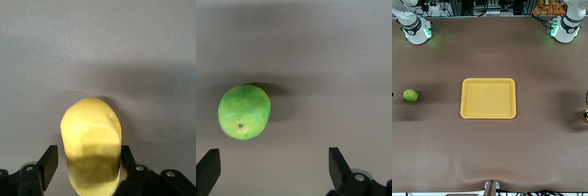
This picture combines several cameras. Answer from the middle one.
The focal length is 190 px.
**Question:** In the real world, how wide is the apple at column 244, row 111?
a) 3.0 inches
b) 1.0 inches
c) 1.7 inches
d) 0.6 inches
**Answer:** a) 3.0 inches

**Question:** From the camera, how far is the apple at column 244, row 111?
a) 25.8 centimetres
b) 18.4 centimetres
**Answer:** a) 25.8 centimetres

